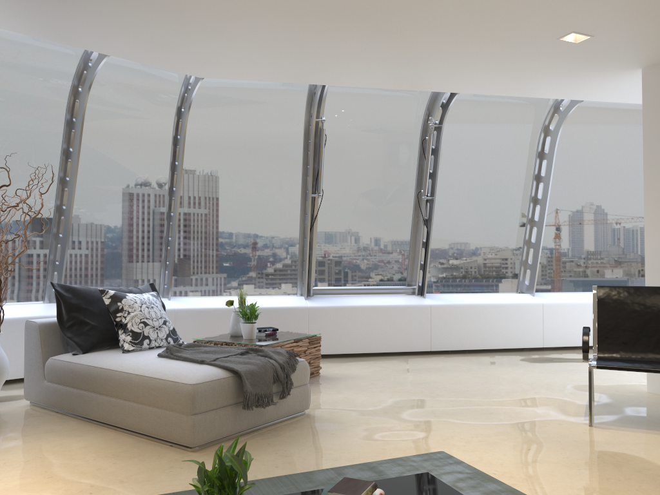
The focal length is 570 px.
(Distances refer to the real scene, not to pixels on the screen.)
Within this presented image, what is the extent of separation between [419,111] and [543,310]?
3.02 m

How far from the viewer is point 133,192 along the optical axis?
21.0 ft

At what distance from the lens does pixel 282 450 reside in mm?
3500

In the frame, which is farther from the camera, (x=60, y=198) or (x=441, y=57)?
(x=60, y=198)

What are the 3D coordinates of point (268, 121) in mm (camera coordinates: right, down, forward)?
(-721, -1475, 6693)

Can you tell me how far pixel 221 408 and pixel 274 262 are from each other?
11.9 ft

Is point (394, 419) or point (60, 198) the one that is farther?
point (60, 198)

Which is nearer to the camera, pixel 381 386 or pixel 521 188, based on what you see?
pixel 381 386

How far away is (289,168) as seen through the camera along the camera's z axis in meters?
6.90

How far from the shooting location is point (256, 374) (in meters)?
3.80

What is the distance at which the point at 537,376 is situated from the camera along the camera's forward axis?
18.9 ft

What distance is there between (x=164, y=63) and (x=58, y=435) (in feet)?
10.3

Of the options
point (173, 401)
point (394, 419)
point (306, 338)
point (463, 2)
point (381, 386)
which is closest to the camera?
point (173, 401)

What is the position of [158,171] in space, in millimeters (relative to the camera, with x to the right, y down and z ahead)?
(-1957, -866, 6538)

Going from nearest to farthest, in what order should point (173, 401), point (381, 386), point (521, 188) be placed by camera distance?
point (173, 401), point (381, 386), point (521, 188)

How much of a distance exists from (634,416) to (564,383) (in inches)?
47.0

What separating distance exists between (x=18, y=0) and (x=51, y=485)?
3.07 metres

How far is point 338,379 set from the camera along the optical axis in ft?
18.4

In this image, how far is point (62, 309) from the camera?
15.0ft

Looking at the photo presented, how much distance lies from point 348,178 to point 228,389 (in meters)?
3.93

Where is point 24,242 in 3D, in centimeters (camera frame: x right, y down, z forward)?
(-262, -4, 490)

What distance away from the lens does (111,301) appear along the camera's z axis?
4.58m

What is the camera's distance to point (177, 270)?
6.97 m
